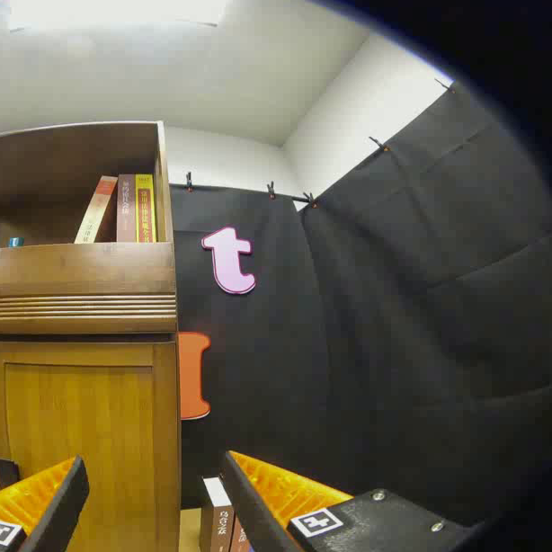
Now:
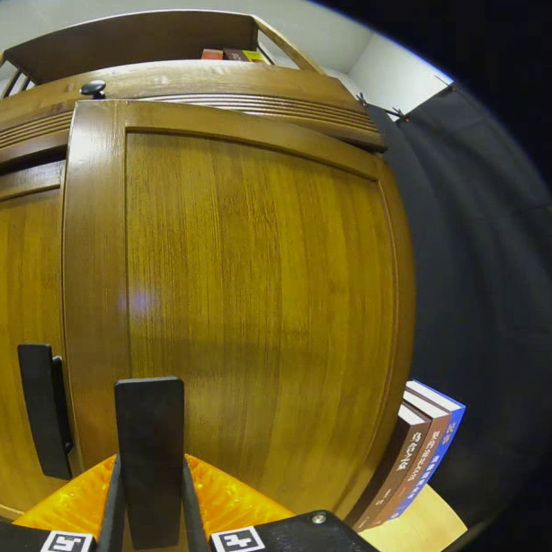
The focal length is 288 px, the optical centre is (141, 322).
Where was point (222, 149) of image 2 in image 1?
[49, 348]
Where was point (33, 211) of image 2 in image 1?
out of view
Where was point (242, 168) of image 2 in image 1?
[59, 361]
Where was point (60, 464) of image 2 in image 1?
out of view
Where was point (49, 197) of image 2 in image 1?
out of view
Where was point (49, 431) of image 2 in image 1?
out of view
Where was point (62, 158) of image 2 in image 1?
out of view
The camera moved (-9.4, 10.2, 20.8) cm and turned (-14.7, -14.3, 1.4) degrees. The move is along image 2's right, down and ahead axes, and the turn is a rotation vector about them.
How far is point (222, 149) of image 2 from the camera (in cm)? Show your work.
In image 1: (49, 348)
Lens distortion: too large to triangulate
Depth ≈ 18.8 cm
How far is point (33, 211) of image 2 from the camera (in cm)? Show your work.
In image 1: out of view, so can't triangulate
Depth ≈ 23.6 cm
